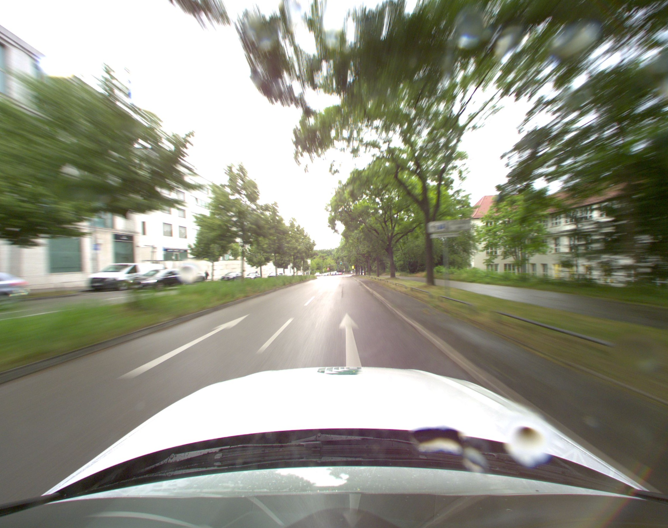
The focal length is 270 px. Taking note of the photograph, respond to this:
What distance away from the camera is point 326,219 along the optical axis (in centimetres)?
2339

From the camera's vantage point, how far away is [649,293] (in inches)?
328

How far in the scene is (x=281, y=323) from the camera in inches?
289

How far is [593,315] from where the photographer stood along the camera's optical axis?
19.5ft

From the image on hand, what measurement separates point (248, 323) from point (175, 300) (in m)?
3.09

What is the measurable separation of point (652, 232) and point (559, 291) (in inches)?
133

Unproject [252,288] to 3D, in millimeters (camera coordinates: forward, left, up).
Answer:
(16043, 4847, -1427)

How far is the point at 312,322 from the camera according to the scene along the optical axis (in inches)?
288

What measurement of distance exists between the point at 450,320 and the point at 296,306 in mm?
5575

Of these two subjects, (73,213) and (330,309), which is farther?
(73,213)

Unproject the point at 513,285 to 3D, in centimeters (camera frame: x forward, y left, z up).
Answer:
(1372, -921, -110)

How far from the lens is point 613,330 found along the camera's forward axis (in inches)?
178

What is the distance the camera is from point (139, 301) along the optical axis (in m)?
8.58

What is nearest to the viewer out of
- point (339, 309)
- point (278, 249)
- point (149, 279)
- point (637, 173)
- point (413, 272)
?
point (339, 309)

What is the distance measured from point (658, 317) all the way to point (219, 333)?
9.74 metres

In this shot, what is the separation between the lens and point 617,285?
9736 millimetres

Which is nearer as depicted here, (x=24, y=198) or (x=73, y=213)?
(x=24, y=198)

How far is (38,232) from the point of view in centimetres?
1296

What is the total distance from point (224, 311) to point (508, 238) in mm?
14612

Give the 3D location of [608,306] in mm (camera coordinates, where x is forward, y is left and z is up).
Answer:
(7342, -7560, -1142)

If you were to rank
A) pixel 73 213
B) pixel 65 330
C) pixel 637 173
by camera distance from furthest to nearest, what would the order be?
pixel 73 213 > pixel 637 173 > pixel 65 330

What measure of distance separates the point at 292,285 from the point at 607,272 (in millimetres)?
20255

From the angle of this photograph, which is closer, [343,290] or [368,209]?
[343,290]
